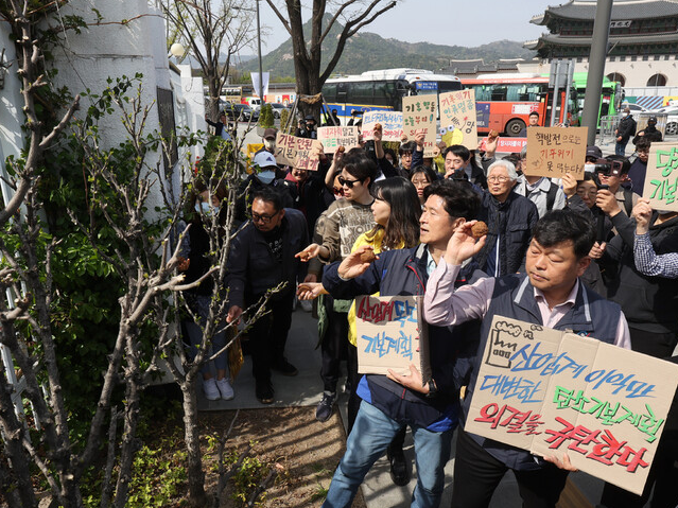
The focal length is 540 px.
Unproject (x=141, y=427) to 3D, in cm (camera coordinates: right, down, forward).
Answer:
(-130, 115, 349)

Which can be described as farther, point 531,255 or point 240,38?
point 240,38

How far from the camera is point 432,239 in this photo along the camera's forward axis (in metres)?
2.45

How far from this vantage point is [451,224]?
7.94 feet

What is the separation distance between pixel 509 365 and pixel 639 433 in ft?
1.60

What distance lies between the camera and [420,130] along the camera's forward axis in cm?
669

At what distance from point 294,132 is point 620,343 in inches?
346

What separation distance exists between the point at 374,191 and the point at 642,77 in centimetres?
4905

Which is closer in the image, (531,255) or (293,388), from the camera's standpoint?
(531,255)

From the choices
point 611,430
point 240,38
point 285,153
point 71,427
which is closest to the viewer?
point 611,430

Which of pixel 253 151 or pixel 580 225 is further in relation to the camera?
pixel 253 151

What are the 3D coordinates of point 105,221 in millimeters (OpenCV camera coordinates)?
(-1382, -194, 3149)

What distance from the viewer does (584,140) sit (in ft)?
14.4

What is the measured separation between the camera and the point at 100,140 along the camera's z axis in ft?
10.8

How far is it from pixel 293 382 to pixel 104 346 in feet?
5.80

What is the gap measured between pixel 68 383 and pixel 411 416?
2.00 meters

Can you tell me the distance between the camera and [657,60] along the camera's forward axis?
44.1 metres

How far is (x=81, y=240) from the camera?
9.77ft

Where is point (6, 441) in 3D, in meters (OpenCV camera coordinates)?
(-0.87, 0.49, 1.38)

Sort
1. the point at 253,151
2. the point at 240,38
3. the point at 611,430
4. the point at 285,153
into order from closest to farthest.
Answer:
the point at 611,430
the point at 285,153
the point at 253,151
the point at 240,38

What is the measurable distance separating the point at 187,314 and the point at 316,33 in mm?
10358

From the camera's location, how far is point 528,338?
80.5 inches

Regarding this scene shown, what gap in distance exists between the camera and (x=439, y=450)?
2530mm
